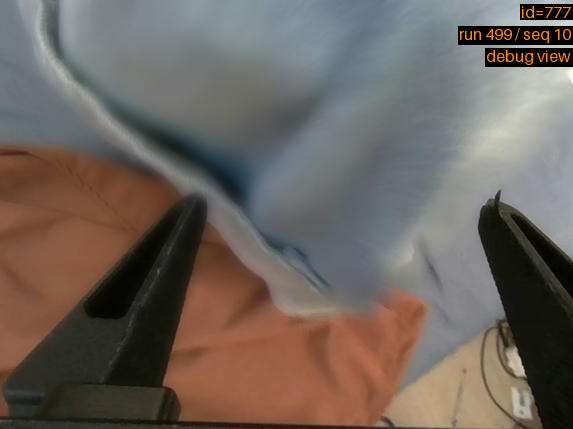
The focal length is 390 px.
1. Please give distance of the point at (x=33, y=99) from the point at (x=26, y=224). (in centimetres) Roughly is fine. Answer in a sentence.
Taking depth into account, the point at (x=33, y=99) and the point at (x=26, y=224) are 12 cm apart.
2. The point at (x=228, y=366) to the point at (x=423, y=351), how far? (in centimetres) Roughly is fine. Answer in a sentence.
The distance from the point at (x=228, y=366) to the point at (x=423, y=351) is 22 cm.
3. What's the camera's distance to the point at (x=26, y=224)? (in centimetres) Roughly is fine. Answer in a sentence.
The range from the camera to the point at (x=26, y=224) is 30 cm.
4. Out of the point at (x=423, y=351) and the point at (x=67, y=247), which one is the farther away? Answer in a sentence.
Of the point at (x=423, y=351) and the point at (x=67, y=247), the one farther from the camera is the point at (x=423, y=351).
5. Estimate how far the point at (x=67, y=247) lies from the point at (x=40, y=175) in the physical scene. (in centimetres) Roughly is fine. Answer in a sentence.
As the crow flies, the point at (x=40, y=175) to the point at (x=67, y=247) is 6 cm.
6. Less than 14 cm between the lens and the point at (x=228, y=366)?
nope
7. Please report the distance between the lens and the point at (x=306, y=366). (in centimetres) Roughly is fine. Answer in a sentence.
The point at (x=306, y=366) appears at a camera distance of 36 cm.
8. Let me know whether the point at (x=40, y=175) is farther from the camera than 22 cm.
yep
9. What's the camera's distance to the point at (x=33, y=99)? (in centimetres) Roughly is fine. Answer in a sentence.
Seen from the camera, the point at (x=33, y=99) lies at a depth of 34 cm.
